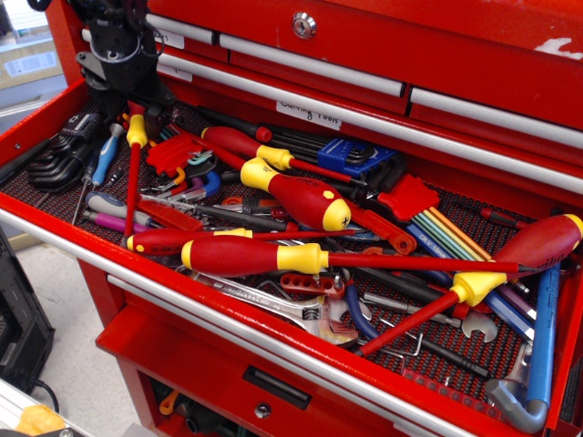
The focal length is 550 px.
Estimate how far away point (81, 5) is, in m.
0.429
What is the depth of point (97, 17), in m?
0.427
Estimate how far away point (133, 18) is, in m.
0.430
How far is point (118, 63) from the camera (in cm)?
45.6
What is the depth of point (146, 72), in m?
0.504
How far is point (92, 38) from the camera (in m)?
0.445
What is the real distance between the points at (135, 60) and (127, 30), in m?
0.036
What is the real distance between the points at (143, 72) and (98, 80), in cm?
5.1
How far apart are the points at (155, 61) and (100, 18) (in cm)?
8.7
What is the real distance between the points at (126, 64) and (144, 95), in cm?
3.7
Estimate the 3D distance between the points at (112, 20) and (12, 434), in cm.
30.6
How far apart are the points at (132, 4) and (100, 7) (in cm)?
2.6
